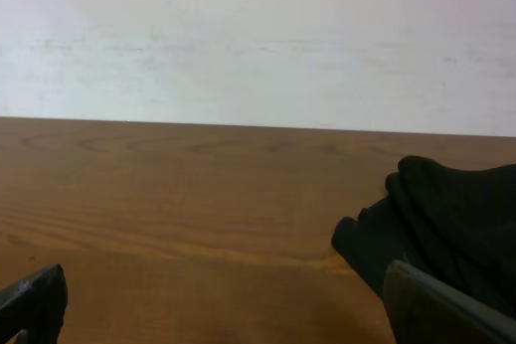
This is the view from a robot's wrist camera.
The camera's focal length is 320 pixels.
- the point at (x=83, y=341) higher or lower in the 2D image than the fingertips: Lower
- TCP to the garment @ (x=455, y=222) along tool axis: 0.166 metres
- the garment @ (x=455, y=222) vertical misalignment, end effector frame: 0.086 metres down
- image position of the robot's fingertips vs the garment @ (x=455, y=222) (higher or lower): Lower
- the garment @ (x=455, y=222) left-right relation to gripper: Right
